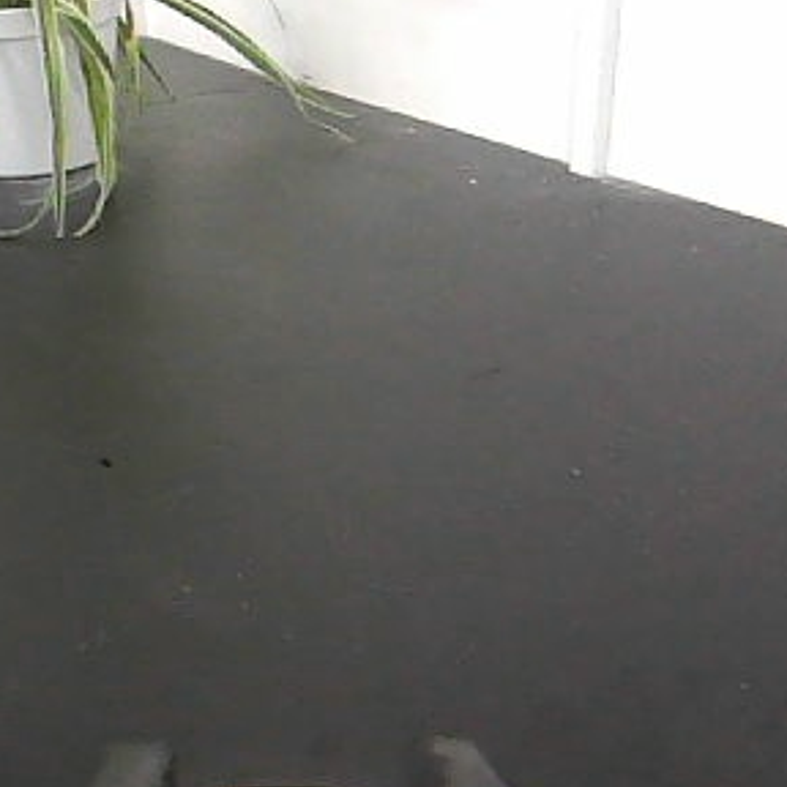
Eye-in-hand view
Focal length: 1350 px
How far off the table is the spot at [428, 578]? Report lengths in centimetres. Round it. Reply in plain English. Its height is 0 cm.
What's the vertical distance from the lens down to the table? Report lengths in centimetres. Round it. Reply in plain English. The camera is at 31 cm.
